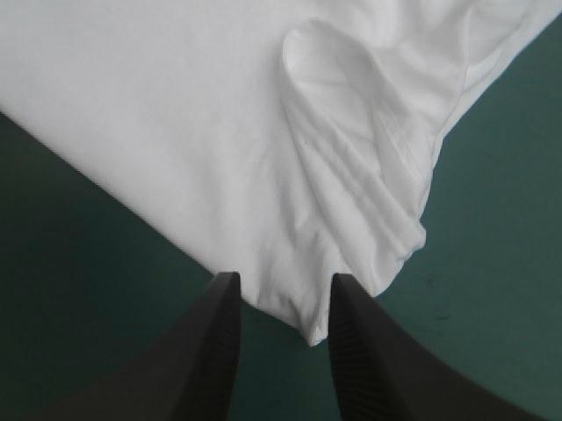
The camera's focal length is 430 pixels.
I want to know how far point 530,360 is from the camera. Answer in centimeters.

Around 24.8 centimeters

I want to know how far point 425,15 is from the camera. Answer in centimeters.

Around 26.9 centimeters

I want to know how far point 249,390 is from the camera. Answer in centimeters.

Around 25.0 centimeters

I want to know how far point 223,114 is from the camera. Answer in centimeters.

Around 25.7 centimeters

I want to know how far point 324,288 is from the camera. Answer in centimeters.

Around 24.9 centimeters

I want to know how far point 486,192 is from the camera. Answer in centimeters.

Around 26.1 centimeters

